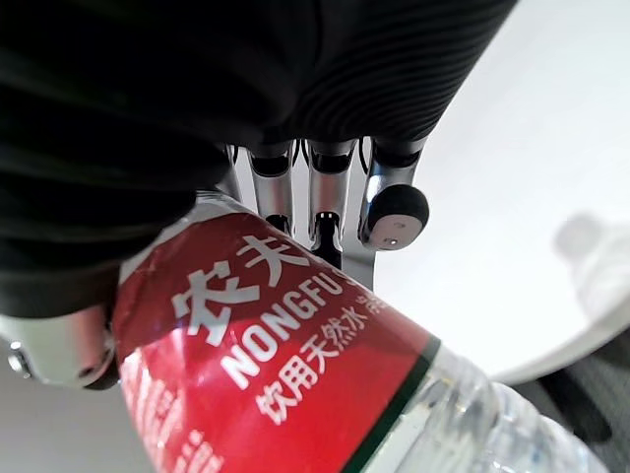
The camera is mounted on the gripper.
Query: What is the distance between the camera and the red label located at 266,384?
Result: roughly 62 millimetres
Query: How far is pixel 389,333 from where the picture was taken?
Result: roughly 73 millimetres
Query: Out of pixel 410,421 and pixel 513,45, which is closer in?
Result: pixel 410,421
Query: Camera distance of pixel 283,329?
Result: roughly 68 millimetres
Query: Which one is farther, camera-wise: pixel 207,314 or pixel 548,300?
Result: pixel 548,300
